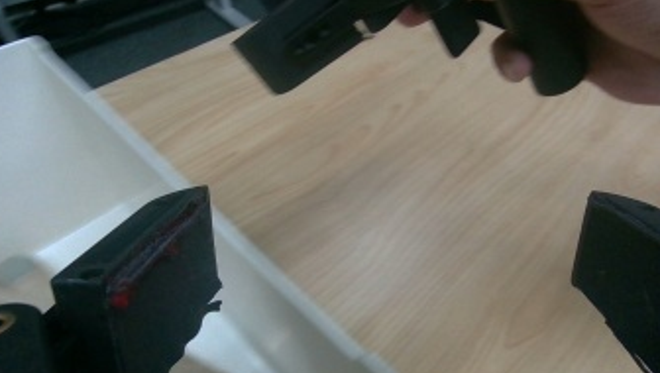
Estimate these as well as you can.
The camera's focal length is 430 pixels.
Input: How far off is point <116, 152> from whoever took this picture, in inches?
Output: 10.0 inches
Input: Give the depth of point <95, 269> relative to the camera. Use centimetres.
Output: 6.5 centimetres
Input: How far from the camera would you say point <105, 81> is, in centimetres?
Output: 156.2 centimetres
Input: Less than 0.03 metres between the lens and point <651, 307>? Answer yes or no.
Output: No
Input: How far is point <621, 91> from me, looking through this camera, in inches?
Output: 7.1 inches
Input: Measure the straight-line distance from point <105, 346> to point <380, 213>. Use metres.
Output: 0.301 metres
